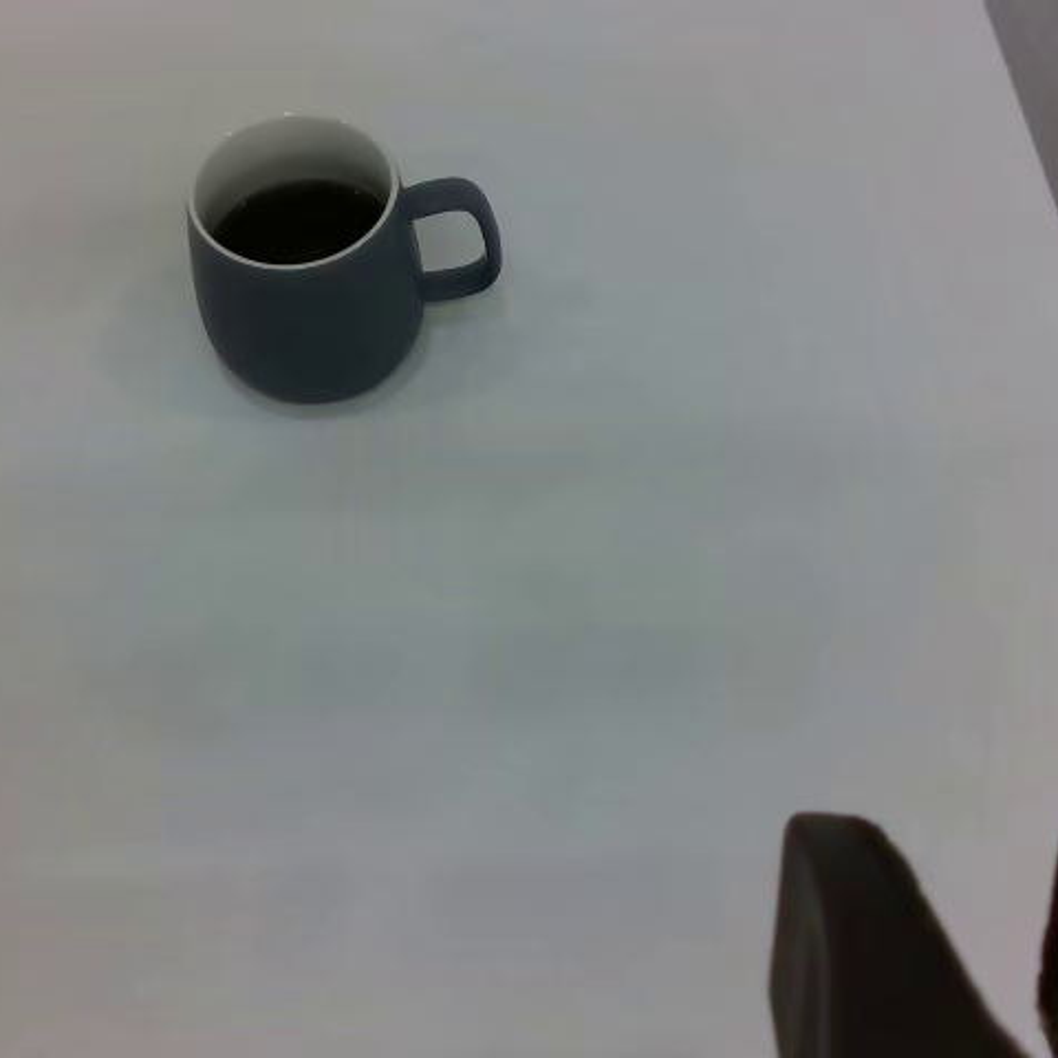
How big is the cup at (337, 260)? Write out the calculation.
Physical size ≈ 11.3 cm
Opposite edges: (229, 139), (413, 344)
Apparent size = √((413 - 229)² + (344 - 139)²) = 275 px
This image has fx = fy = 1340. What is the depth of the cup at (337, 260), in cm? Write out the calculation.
Distance = focal length × physical size / apparent size = 1340 × 11.3 / 275 = 55.1 cm
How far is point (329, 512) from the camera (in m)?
0.548
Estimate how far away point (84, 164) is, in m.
0.645
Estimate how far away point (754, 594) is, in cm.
52.4
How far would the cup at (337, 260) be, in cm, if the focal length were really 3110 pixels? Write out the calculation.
Distance = focal length × physical size / apparent size = 3110 × 11.3 / 275 = 127.8 cm
